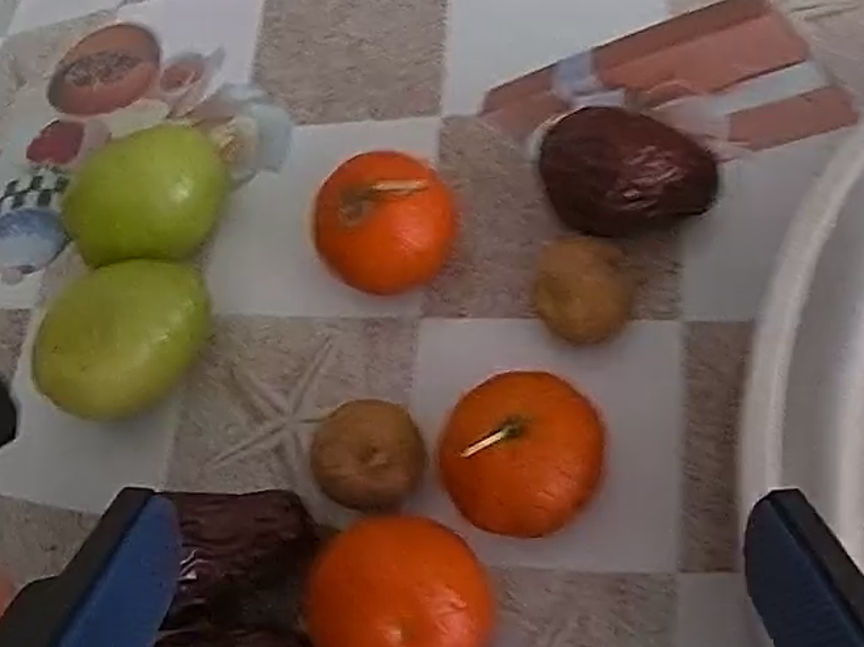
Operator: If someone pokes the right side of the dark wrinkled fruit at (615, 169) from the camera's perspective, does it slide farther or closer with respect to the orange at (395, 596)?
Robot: closer
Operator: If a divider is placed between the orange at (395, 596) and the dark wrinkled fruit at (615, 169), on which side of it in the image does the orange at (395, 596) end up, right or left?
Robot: left
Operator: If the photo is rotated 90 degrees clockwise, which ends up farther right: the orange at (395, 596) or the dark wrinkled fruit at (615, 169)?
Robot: the dark wrinkled fruit
